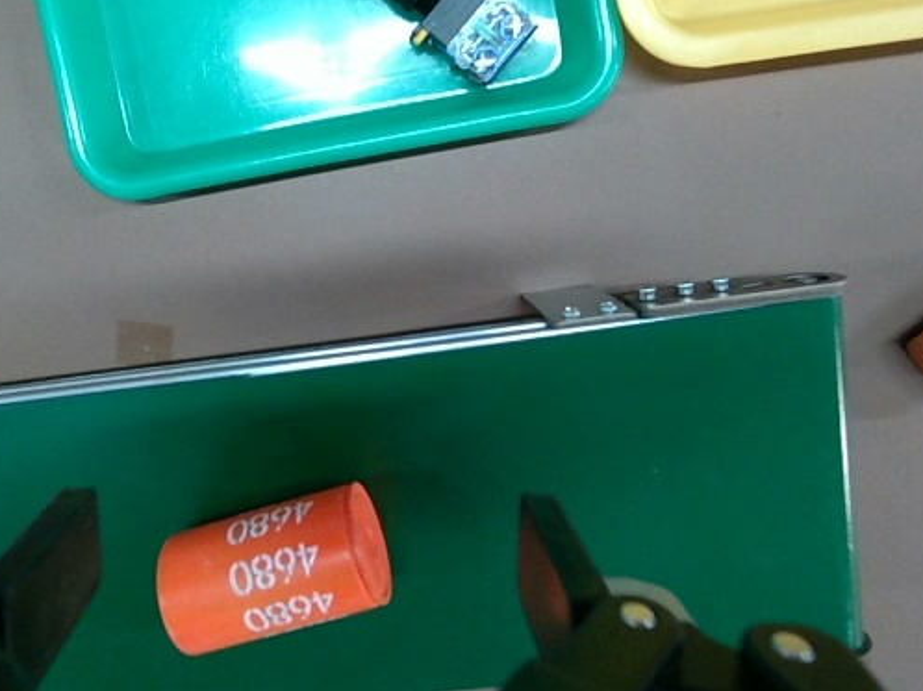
Input: Is the orange numbered cylinder near column 275, row 567 closer to the image's left edge than to its right edge?
Output: yes
Input: If only the right half of the picture were kept, would the orange numbered cylinder near column 275, row 567 be cropped out?
Output: yes
